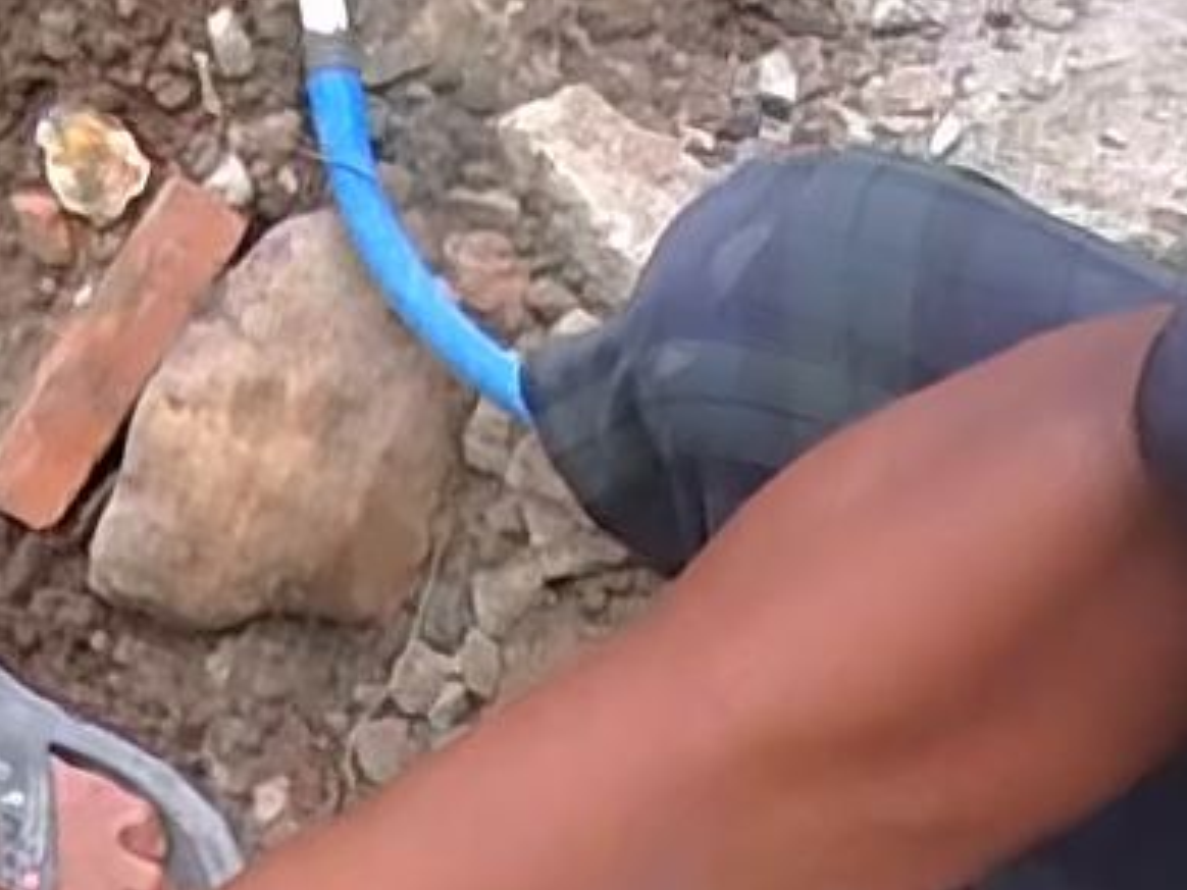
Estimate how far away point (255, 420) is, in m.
0.823
